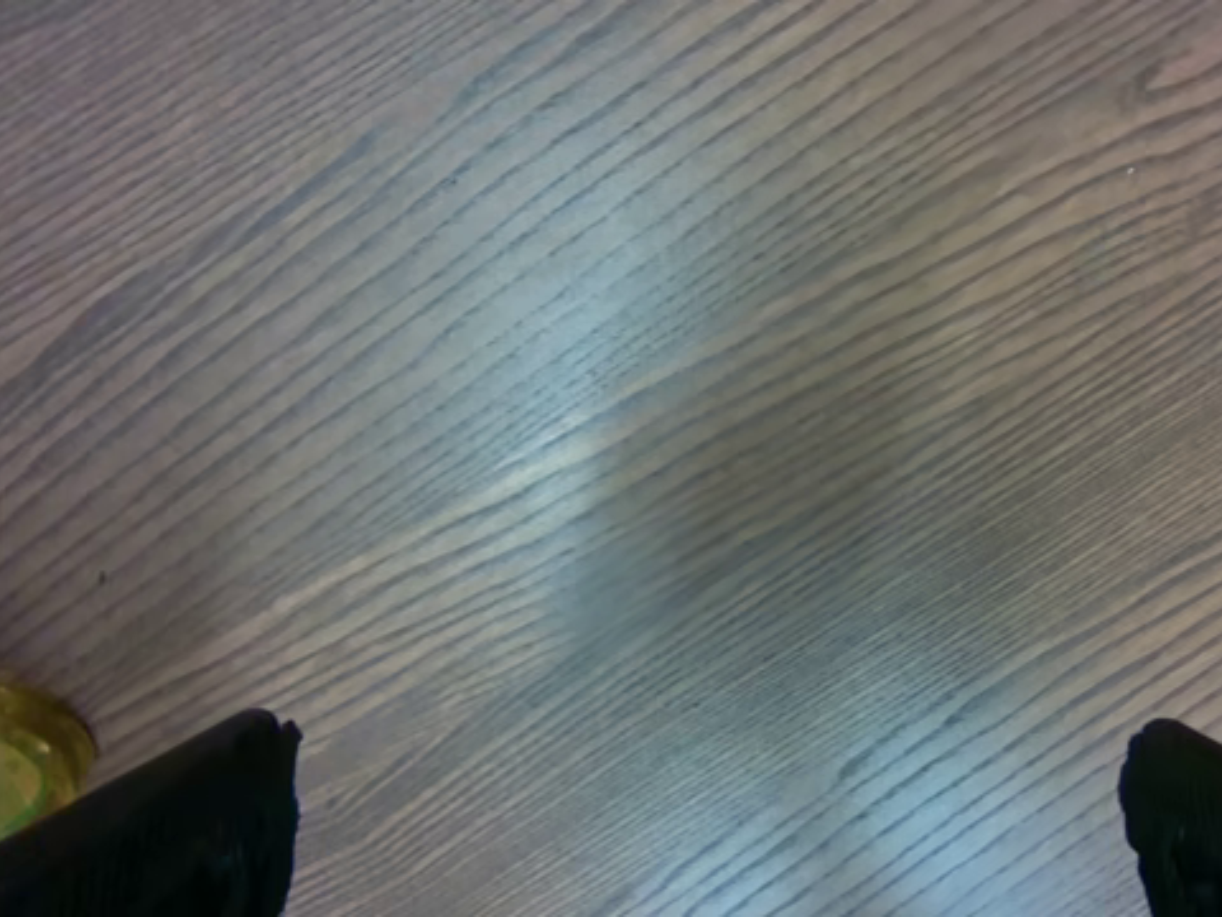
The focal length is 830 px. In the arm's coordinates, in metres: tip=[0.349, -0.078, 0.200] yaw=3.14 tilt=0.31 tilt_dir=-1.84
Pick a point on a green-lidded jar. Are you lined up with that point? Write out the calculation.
Green-lidded jar: pixel (6, 737)
Going straight down, the gripper lands at: (684, 479)
Offset right in the picture ~ -0.228 m
Offset up in the picture ~ -0.082 m
Picture right, in the arm's axes = (cos(yaw), sin(yaw)) = (cos(3.14), sin(3.14)) = (-1.000, 0.002)
Picture up, in the arm's axes = (-sin(yaw), cos(yaw)) = (-0.002, -1.000)
Move = offset right * picture right + offset up * picture up = -0.228 * (-1.000, 0.002) + (-0.082) * (-0.002, -1.000) = (0.228, 0.082) m
Target = tip + move = (0.349, -0.078) + (0.228, 0.082) = (0.577, 0.004) m
Distance to move = sqrt(0.228**2 + 0.082**2) = 0.242 m
Lined up (within 0.02 m)? 0.242 >= 0.02, so no
